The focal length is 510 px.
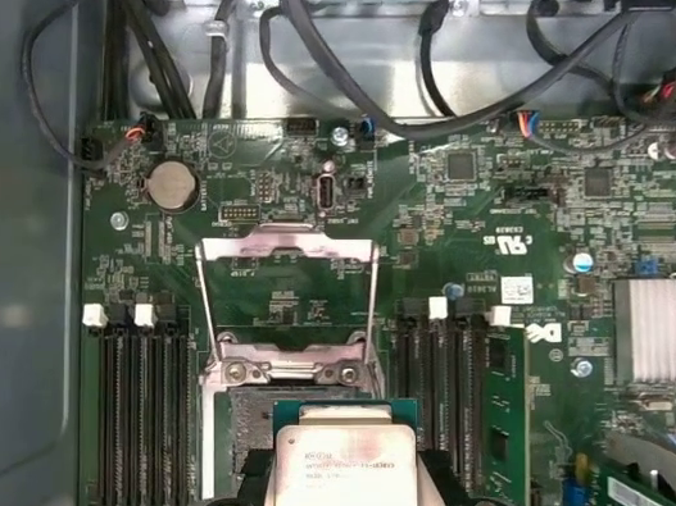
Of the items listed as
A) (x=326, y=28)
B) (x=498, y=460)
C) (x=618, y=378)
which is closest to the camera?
(x=498, y=460)

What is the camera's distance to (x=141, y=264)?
21.3 centimetres

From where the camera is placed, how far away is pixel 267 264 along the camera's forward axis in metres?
0.21

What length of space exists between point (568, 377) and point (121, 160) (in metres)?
0.21

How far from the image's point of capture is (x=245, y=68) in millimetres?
237

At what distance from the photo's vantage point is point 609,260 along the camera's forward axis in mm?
218

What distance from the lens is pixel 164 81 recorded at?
0.23 m

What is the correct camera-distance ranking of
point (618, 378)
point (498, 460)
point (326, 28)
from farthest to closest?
1. point (326, 28)
2. point (618, 378)
3. point (498, 460)

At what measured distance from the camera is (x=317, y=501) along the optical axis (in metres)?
0.15

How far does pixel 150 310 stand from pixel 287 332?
0.183 ft

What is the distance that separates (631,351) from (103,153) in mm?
233

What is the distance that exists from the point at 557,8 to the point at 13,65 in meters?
0.23

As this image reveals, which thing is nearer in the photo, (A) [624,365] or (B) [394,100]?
(A) [624,365]

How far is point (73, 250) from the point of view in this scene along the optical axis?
0.685ft

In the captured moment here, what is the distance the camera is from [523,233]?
0.718 ft

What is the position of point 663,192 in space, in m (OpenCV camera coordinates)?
(0.139, -0.026, 0.222)

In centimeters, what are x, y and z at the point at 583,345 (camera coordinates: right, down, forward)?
(10.2, 3.9, 21.5)

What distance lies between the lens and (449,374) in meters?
0.21

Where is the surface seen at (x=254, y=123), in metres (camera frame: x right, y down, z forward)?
(-0.036, -0.056, 0.220)

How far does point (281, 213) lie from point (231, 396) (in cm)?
7.9

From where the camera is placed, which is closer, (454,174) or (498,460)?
(498,460)

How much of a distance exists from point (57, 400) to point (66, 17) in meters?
0.15

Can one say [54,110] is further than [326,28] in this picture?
No
